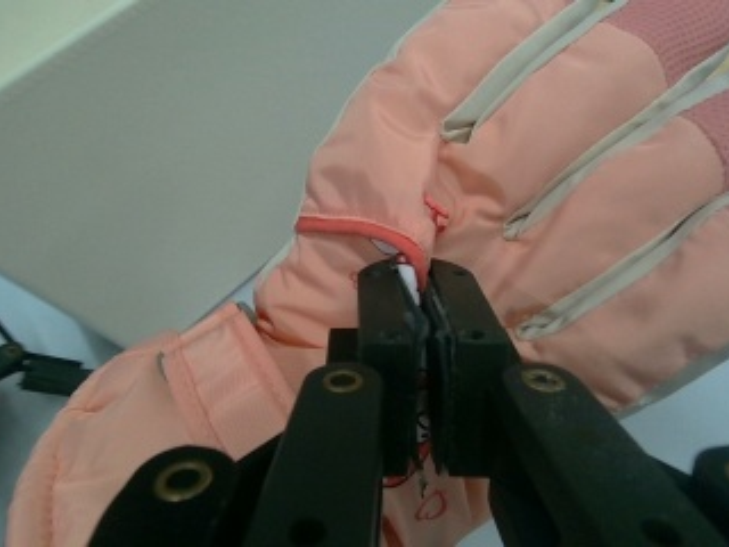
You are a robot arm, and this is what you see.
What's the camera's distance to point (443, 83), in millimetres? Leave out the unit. 107
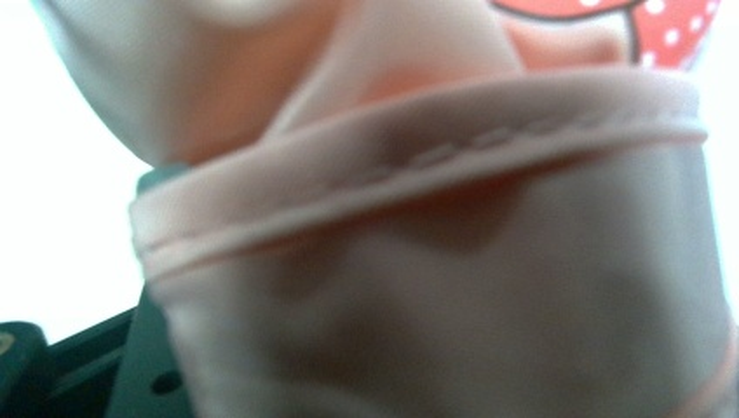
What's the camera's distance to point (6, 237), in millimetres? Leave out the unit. 265
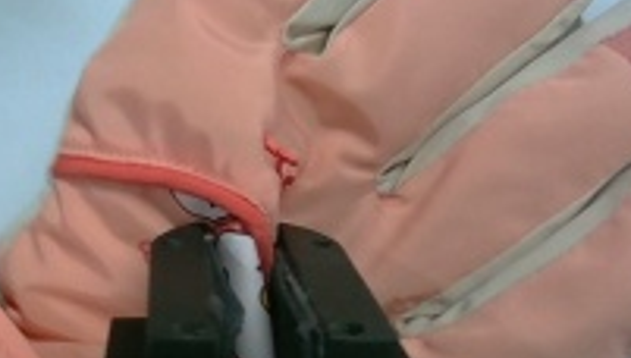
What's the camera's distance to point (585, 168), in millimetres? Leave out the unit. 115
